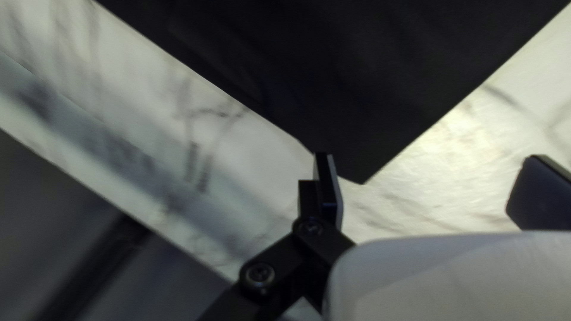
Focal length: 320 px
[request] distance the t-shirt at column 363, row 89 and the surface at column 550, row 122
In mm, please. Return JSON.
[reply] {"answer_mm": 135}
[request] Next, the distance between the surface at column 313, row 202 and the surface at column 235, row 74. In mm, please. Return JSON.
[reply] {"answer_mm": 196}
[request] Between the surface at column 235, row 74 and the surface at column 453, row 247, what's closest to the camera? Return JSON.
[reply] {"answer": "surface at column 453, row 247"}
[request] Give me the direct distance from the surface at column 453, row 247 to the surface at column 299, row 44. In mm, please. Return JSON.
[reply] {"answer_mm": 209}
[request] Distance to the surface at column 434, row 84 exceeds distance to the surface at column 313, row 202 by how much? In mm, please. Return JSON.
[reply] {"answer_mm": 115}
[request] How far does the t-shirt at column 363, row 89 lie from the point of view of this shot? In mm, please. Return JSON.
[reply] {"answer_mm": 261}
